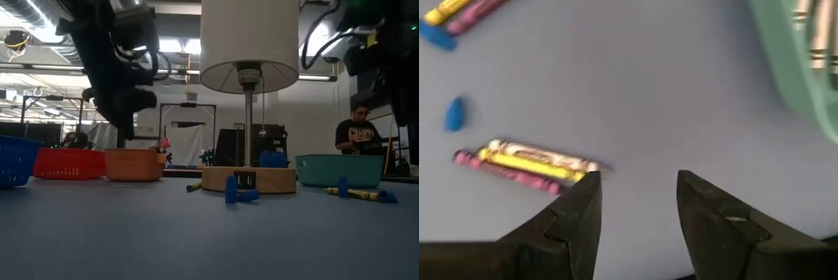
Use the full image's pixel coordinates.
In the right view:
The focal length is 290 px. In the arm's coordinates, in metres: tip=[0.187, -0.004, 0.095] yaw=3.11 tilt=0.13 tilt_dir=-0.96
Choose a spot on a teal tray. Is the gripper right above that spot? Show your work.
Teal tray: pixel (823, 113)
Going straight down, the gripper lands at: (638, 127)
Error right in the image ≈ 0.090 m
Error up in the image ≈ 0.021 m
Image right, in the arm's axes = (cos(yaw), sin(yaw)) = (cos(3.11), sin(3.11)) = (-1.000, 0.032)
Image up, in the arm's axes = (-sin(yaw), cos(yaw)) = (-0.032, -1.000)
Move = error right × image right + error up × image up = 0.090 × (-1.000, 0.032) + 0.021 × (-0.032, -1.000) = (-0.091, -0.018) m
Target = tip + move = (0.187, -0.004) + (-0.091, -0.018) = (0.096, -0.022) m
Distance to move = √((-0.091)² + (-0.018)²) = 0.093 m
Lined up (within 0.02 m)? 0.093 ≥ 0.02, so no
